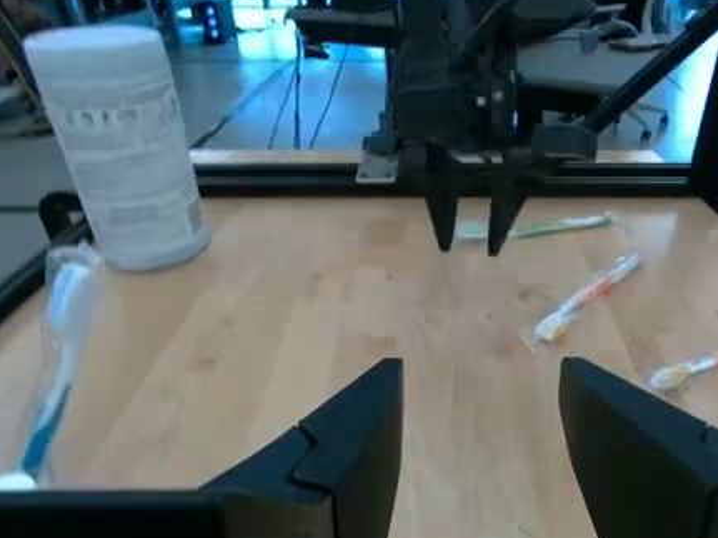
Q: The spot at pixel <355, 460> vs the spot at pixel <199, 44>: is the first one farther from the camera? (yes/no)
A: No.
Q: From where the camera is, is the spot at pixel <652, 455> the more distant one compared to the spot at pixel <220, 69>? (yes/no)
A: No.
Q: I'd like the distance from the camera to the spot at pixel <84, 473>. Use meters.
A: About 0.354 metres.
